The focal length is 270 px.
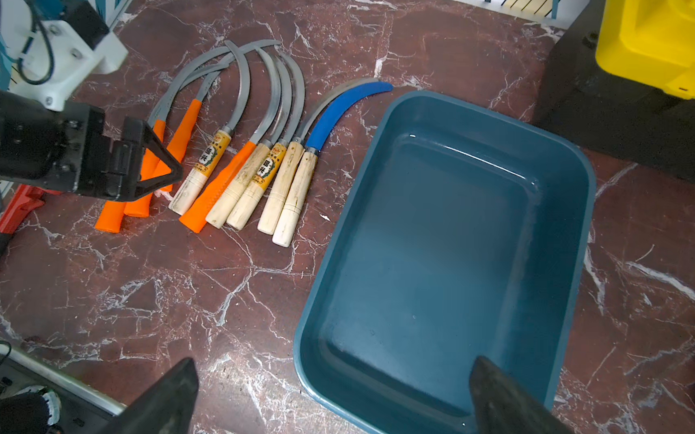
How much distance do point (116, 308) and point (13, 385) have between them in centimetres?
14.1

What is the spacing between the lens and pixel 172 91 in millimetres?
424

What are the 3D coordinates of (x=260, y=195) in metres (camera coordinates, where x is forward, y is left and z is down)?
(0.370, 0.121, -0.027)

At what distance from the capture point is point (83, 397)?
32.3 centimetres

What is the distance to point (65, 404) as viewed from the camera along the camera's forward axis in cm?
31.7

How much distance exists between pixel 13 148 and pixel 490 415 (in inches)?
11.94

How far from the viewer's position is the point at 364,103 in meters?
0.426

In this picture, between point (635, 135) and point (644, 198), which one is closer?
point (635, 135)

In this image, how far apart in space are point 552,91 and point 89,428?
0.706 m

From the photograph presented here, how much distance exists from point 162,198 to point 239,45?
26.7cm

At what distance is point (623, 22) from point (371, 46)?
0.981 ft

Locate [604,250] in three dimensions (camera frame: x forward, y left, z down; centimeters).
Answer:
(38.0, -33.5, 4.1)

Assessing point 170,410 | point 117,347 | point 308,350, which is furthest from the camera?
point 117,347

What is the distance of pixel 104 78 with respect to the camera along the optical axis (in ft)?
1.419

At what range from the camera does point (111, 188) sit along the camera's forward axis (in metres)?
0.220

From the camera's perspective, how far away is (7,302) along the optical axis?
0.348m

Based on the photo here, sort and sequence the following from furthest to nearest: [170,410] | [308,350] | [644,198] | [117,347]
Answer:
1. [644,198]
2. [117,347]
3. [308,350]
4. [170,410]

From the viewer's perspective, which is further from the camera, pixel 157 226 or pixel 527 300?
pixel 157 226

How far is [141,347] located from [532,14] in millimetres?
757

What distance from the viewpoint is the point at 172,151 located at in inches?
15.24

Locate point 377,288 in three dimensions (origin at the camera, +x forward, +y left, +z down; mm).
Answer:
(356, -38, 86)

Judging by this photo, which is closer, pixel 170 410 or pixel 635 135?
pixel 170 410

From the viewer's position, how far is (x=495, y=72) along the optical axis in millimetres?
441
